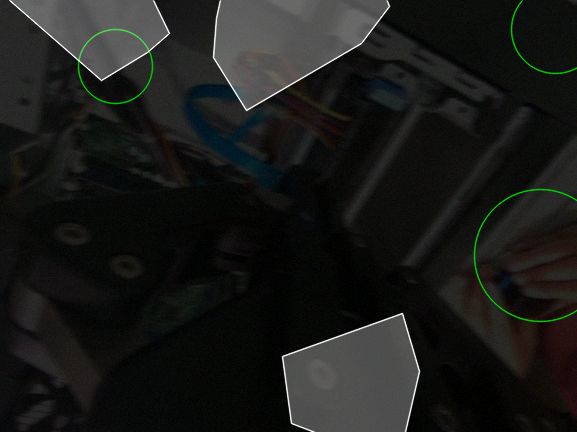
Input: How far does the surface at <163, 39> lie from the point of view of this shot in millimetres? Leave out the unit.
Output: 289
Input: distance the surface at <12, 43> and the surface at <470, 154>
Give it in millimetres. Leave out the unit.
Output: 213
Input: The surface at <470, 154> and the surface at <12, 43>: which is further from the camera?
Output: surface at <470, 154>
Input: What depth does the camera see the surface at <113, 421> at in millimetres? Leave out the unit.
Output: 50
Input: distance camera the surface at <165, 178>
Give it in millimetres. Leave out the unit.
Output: 287
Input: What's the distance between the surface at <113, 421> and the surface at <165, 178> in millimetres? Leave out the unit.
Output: 255
